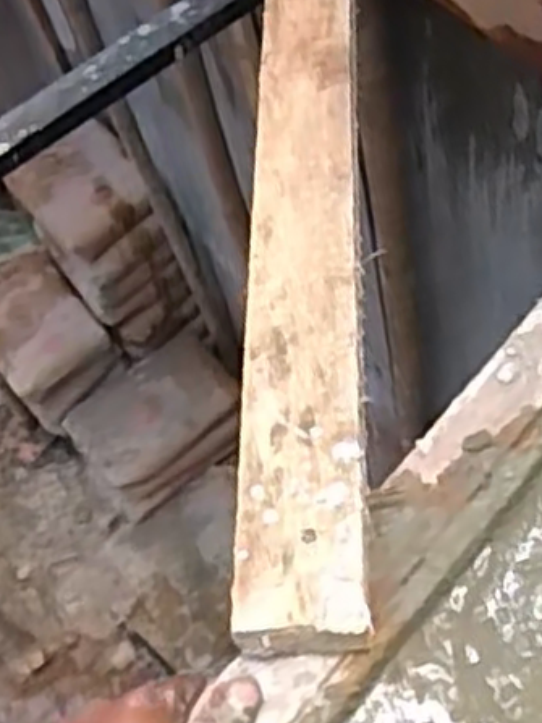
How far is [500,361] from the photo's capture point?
1.862ft

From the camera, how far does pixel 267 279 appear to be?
57.1 cm

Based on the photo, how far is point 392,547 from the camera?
527 millimetres

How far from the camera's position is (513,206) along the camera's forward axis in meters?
1.81

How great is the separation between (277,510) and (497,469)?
0.382ft

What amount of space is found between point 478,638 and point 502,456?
8.7 cm

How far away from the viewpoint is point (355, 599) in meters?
0.48

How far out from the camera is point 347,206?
590mm

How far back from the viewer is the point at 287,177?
60.9 centimetres

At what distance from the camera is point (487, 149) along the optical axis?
70.52 inches

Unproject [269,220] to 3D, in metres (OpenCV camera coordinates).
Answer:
(-0.001, -0.079, 0.593)

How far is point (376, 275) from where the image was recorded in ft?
7.39

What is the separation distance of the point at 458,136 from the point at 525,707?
1.43m

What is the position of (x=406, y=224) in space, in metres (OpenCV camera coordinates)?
(0.265, -0.268, 2.038)

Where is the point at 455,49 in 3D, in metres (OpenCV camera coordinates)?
(0.298, -0.507, 1.654)

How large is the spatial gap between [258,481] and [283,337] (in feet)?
0.26
